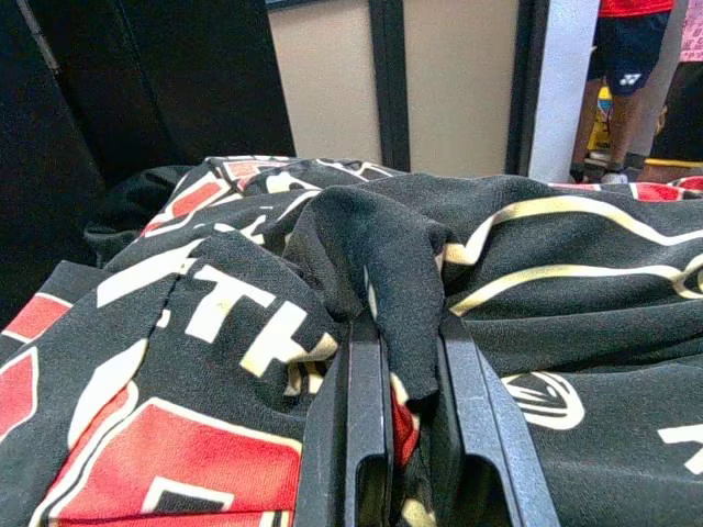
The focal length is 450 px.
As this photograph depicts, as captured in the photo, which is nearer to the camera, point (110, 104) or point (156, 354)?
point (156, 354)

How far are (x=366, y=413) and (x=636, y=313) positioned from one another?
7.9 centimetres

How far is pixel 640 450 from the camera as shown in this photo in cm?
8.6

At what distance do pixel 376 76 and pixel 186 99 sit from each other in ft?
1.612

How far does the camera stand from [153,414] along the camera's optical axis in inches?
3.32

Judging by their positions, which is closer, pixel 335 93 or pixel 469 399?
pixel 469 399

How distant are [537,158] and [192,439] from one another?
0.976 metres

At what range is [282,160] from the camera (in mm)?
226

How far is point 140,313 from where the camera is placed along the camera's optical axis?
0.095 m

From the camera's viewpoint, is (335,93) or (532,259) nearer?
(532,259)

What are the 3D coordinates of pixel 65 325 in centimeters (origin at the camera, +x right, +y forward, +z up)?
(-5.9, 9.0, -1.4)

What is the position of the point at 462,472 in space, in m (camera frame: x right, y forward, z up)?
(0.017, 0.068, -0.033)

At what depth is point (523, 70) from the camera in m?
0.842

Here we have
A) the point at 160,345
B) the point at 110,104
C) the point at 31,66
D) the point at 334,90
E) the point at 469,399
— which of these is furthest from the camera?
the point at 334,90

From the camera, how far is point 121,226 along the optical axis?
0.779ft

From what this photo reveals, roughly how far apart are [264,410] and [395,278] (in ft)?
0.127

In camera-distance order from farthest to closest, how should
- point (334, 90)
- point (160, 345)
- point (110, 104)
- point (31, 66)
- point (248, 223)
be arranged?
point (334, 90) > point (110, 104) > point (31, 66) > point (248, 223) > point (160, 345)

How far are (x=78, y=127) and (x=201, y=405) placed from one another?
207mm

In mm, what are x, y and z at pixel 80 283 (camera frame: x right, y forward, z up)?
(-93, 150, -8)

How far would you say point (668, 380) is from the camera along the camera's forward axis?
98 mm

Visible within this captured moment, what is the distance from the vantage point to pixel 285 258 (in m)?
0.117

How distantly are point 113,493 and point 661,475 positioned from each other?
0.315 ft

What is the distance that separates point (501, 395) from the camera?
7.5 cm
